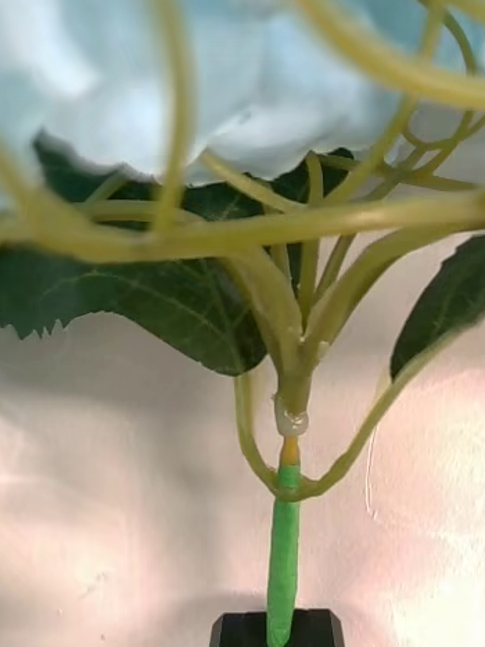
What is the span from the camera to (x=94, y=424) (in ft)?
0.35

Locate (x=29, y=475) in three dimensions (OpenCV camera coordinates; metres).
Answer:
(-0.042, 0.030, 0.108)

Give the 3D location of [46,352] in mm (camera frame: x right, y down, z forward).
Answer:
(-38, 6, 107)

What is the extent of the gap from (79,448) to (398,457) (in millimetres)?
62

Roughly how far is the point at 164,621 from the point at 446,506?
6.1 centimetres

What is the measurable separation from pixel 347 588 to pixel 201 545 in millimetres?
30

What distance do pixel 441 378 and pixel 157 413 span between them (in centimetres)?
5.5

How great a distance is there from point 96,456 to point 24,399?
1.8cm

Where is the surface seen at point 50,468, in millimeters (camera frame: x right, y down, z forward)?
(-38, 29, 108)

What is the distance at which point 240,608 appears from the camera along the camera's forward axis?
4.16 inches

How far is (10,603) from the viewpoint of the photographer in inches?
4.27

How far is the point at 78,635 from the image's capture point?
108 mm

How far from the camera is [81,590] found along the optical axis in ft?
0.35

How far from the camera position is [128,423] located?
10.6cm

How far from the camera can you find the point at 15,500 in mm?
108

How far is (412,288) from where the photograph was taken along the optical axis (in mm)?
100

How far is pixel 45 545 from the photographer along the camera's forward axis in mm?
108

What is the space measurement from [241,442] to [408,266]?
4.6 cm
